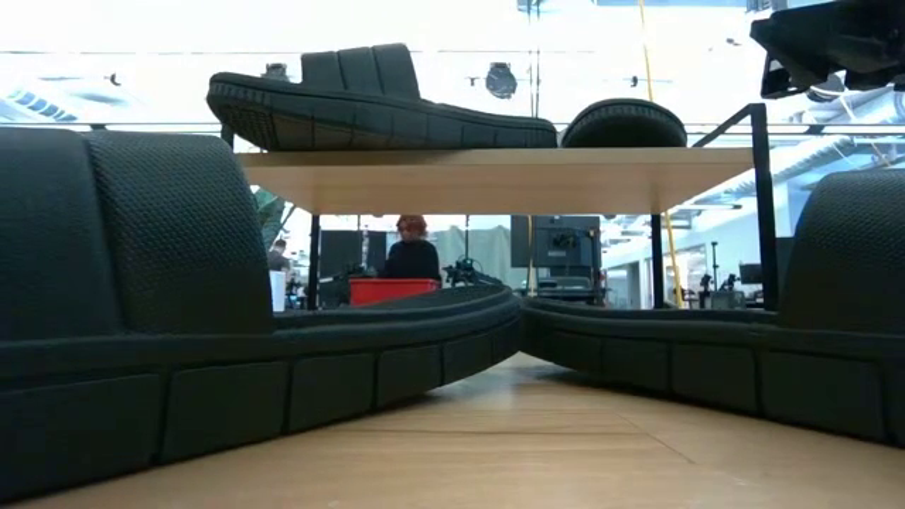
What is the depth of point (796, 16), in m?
0.307
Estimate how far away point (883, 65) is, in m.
0.300
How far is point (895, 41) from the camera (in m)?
0.292
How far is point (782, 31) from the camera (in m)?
0.311
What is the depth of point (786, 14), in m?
0.308
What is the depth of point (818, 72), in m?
0.342
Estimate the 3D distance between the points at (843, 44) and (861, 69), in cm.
2.7
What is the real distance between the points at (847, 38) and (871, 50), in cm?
1.6
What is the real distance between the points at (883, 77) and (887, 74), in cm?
0.3
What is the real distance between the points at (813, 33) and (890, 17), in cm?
4.2
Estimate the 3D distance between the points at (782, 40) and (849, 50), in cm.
4.2
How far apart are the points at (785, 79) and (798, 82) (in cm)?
5.5
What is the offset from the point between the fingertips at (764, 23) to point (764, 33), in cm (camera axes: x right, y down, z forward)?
0.5, 0.3, 0.8
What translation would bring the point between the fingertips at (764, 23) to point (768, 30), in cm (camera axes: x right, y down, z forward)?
0.8, 0.1, 0.8
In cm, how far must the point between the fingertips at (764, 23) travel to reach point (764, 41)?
1.6
